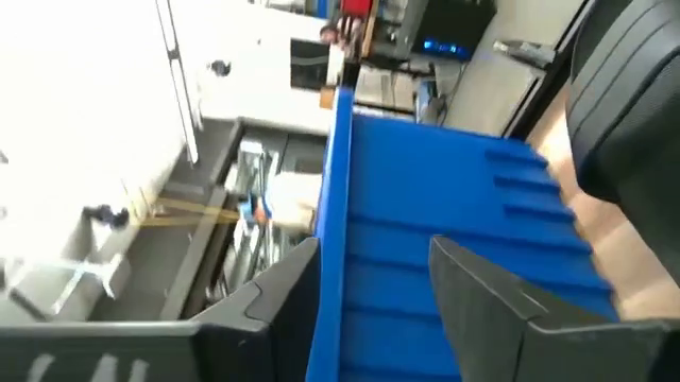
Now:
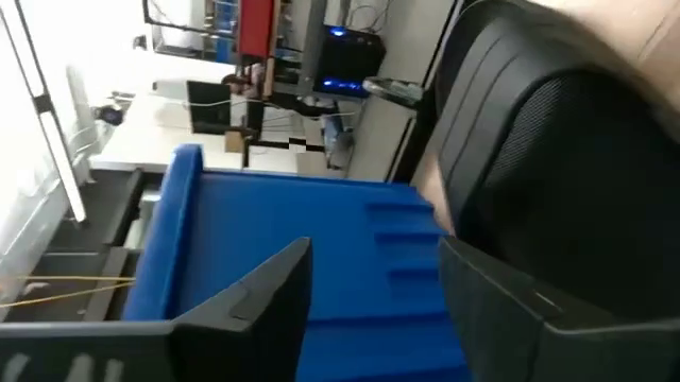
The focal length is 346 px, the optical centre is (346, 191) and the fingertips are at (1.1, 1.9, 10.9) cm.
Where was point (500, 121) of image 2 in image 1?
[642, 78]
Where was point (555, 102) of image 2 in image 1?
out of view
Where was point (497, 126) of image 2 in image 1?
[637, 83]
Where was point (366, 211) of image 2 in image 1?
[486, 159]
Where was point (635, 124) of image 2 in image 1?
out of view
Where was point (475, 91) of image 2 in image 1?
[622, 50]
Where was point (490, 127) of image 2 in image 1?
[630, 83]
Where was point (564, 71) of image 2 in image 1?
out of view
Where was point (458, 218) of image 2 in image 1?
[580, 169]
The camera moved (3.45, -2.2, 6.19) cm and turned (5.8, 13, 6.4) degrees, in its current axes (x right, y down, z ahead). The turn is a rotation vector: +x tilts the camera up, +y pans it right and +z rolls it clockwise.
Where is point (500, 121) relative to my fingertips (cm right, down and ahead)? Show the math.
Same point in image 1: (642, 78)
Lens distortion: small, but the shift is too small to rely on once the turn is undone
Depth ≈ 13.6 cm
Right of the camera = (x − centre x) × depth ÷ focal length = (500 − 346) × 13.6 ÷ 346 = 6.1 cm
Down from the camera = (y − centre y) × depth ÷ focal length = (121 − 191) × 13.6 ÷ 346 = -2.8 cm
Offset = (right, down, depth) − fingertips = (6.1, -2.8, 13.6) − (1.1, 1.9, 10.9) = (5.0, -4.7, 2.7) cm
Would the fingertips close on that exact spot? no
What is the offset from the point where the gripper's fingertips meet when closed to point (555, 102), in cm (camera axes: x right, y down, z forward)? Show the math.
Same point in image 1: out of view, so can't triangulate
Depth ≈ 11.8 cm
Right of the camera = (x − centre x) × depth ÷ focal length = (555 − 346) × 11.8 ÷ 346 = 7.1 cm
Down from the camera = (y − centre y) × depth ÷ focal length = (102 − 191) × 11.8 ÷ 346 = -3.0 cm
Offset = (right, down, depth) − fingertips = (7.1, -3.0, 11.8) − (1.1, 1.9, 10.9) = (6.0, -4.9, 0.9) cm
Would the fingertips close on that exact spot? no
